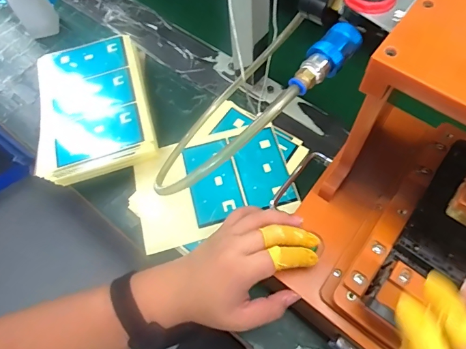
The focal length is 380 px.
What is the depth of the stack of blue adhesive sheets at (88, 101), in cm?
60.3
